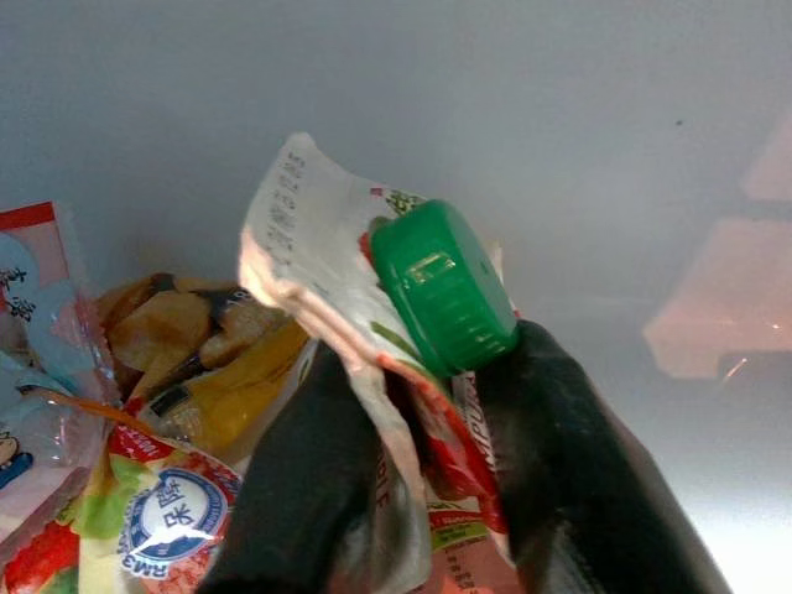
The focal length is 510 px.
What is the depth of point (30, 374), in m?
0.115
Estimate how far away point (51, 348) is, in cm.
12.0
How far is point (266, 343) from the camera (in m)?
0.137
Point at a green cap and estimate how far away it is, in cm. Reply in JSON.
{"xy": [438, 277], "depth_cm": 7.3}
